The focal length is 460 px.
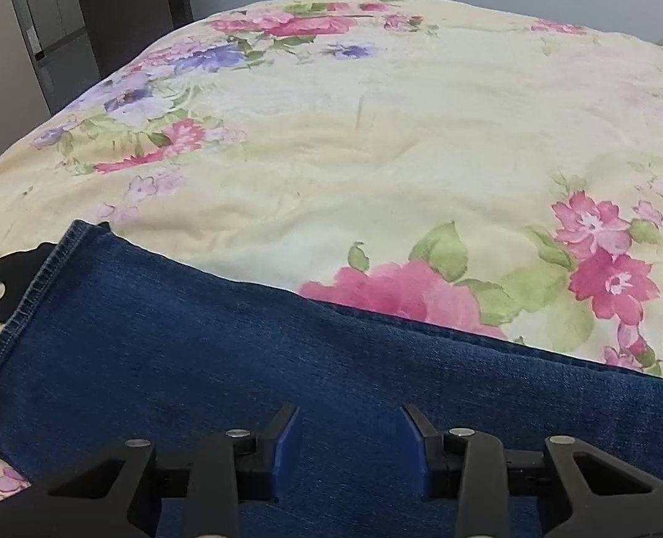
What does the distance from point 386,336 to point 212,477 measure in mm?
187

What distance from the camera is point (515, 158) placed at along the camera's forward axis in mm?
372

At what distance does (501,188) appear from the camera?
0.342 metres

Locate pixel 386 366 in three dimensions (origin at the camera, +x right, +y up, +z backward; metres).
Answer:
(0.030, -0.052, -0.244)

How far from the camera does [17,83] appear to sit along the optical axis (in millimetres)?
1228

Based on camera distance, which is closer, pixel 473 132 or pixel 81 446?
pixel 81 446

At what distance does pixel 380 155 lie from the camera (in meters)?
0.384

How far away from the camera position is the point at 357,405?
231mm

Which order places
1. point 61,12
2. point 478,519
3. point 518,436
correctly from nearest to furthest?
point 478,519
point 518,436
point 61,12

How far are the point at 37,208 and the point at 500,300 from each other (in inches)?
15.89

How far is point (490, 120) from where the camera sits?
420 millimetres

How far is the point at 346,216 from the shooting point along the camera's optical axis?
0.332 m

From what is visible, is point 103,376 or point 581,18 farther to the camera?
point 581,18

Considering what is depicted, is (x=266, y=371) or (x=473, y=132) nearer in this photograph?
(x=266, y=371)

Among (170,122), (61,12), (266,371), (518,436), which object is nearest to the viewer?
(518,436)

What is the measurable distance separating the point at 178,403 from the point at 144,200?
0.195 m

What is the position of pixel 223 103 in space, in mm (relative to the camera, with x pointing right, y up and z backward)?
(-120, 183, -478)

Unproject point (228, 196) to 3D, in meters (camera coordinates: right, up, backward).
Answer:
(-0.081, 0.058, -0.357)

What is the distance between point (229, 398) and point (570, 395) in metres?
0.182

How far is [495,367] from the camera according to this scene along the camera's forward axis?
0.233 meters

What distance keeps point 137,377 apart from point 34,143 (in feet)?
1.249

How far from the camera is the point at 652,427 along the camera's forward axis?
0.591 ft

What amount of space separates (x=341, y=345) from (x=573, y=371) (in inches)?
5.14
